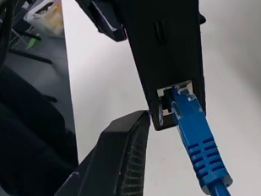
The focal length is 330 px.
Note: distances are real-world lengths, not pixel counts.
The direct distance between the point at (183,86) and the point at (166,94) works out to 0.7 cm.
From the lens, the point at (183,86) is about 11.4 cm away.
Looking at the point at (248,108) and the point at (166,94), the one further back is the point at (248,108).
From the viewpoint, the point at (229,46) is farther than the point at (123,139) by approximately 18.1 cm.
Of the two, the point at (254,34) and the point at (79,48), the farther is the point at (79,48).
